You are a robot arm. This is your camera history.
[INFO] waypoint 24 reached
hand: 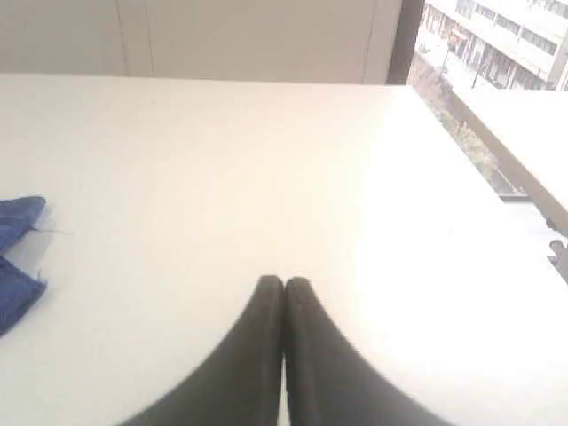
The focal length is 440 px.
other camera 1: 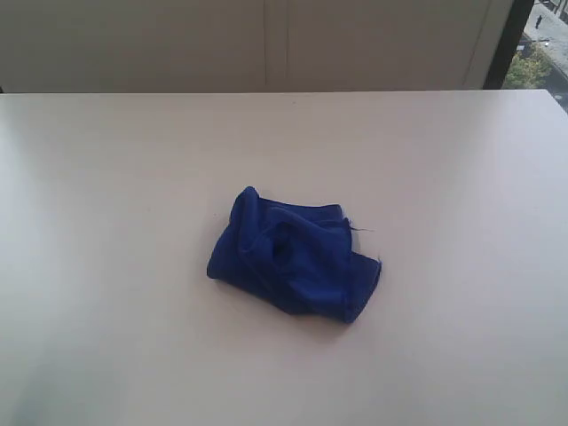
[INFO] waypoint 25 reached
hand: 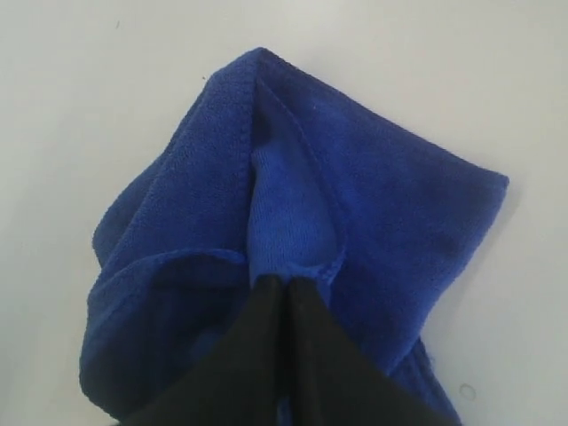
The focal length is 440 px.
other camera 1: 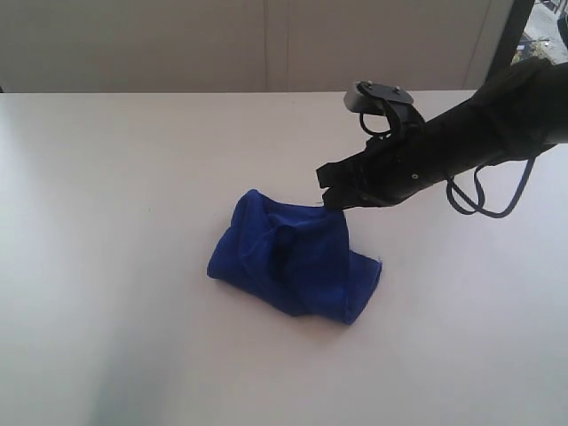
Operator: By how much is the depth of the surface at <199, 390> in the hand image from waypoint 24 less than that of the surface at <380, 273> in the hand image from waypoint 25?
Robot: 12.3 cm.
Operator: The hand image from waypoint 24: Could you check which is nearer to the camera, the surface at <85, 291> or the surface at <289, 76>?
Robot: The surface at <85, 291>.
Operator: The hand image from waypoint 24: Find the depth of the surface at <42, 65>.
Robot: 76.8 cm.
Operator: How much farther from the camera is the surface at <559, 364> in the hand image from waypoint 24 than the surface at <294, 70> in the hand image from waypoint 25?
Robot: 7.4 cm.
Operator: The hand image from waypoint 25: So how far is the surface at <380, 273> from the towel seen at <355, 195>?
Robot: 3.7 cm.
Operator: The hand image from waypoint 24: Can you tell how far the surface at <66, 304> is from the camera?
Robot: 31.3 cm.
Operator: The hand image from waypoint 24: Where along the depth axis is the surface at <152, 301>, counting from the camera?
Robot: 32.1 cm.
